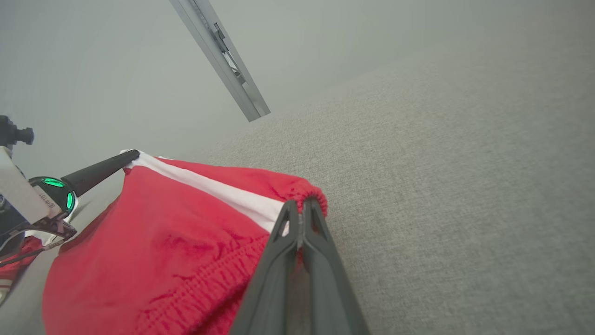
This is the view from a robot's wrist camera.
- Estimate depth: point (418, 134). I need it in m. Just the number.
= 0.168
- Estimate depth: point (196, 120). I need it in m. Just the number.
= 0.676
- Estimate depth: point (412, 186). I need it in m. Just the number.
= 0.136
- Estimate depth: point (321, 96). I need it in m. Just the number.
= 0.316
